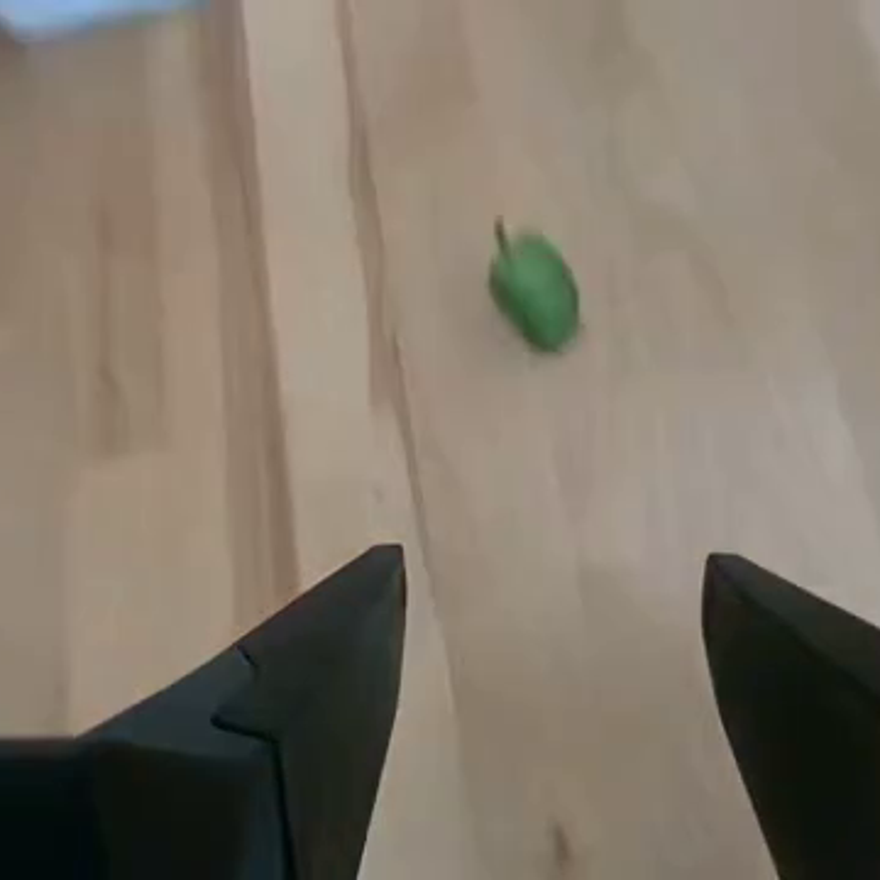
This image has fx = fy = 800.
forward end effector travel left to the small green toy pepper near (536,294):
6.5 in
